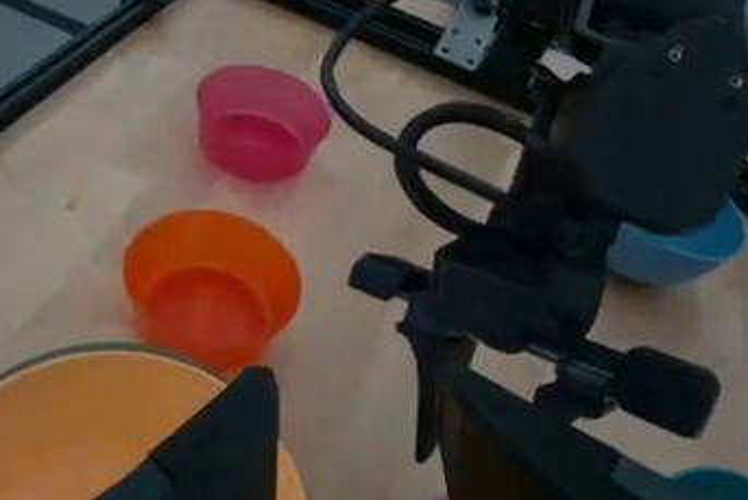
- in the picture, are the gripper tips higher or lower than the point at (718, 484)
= higher
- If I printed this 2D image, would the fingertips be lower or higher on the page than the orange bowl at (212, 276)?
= lower
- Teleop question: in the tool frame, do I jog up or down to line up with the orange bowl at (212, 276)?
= down
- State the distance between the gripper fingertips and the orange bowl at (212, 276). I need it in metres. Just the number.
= 0.415
